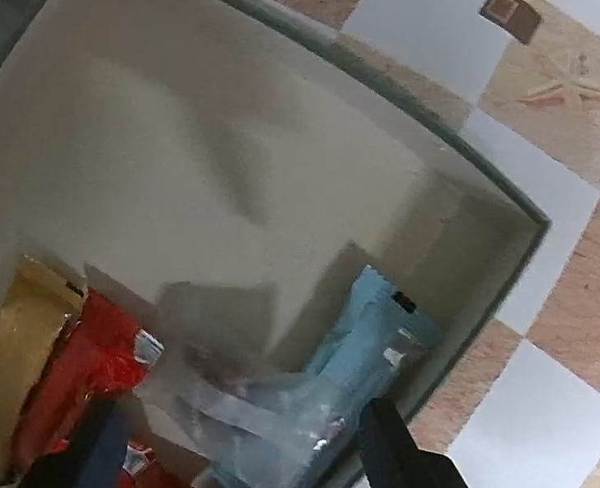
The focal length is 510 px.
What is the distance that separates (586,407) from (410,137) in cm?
13.0

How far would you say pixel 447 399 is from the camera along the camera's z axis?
186 mm

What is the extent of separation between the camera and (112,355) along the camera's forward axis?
0.181 meters

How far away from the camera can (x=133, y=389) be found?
18.4cm

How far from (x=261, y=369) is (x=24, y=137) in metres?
0.153

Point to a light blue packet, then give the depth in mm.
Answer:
(353, 358), 176 mm

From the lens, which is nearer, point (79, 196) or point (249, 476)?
point (249, 476)

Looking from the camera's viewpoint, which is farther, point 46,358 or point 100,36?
point 100,36

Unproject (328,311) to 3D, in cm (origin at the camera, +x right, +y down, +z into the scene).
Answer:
(1.1, 2.5, 18.9)

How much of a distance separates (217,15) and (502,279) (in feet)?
0.467

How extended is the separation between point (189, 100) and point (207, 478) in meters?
0.155

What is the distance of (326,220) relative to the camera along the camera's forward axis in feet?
0.629

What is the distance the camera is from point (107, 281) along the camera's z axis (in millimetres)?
200

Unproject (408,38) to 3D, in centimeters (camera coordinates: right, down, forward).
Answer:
(4.7, -8.6, 19.8)

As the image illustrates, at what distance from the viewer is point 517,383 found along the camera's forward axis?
183 mm

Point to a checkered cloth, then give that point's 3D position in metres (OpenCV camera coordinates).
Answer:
(568, 176), at (0.110, -0.028, 0.186)

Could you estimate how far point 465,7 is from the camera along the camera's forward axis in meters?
0.196

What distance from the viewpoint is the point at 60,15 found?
191 millimetres

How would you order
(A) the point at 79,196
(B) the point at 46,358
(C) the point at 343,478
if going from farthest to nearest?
(A) the point at 79,196 > (B) the point at 46,358 > (C) the point at 343,478

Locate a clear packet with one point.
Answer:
[213,366]
